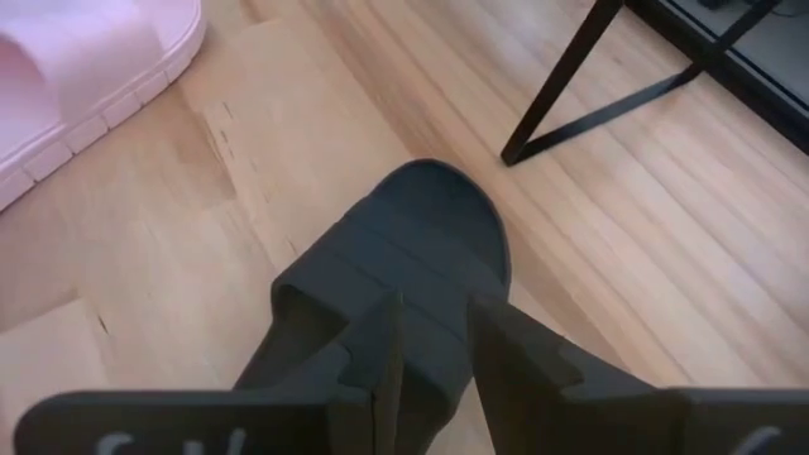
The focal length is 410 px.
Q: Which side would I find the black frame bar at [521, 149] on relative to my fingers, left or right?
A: Right, judging by the image.
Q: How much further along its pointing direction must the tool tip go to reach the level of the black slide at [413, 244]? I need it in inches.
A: Approx. 2.9 inches.
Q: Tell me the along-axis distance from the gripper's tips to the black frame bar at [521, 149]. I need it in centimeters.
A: Close to 17.4 centimeters.
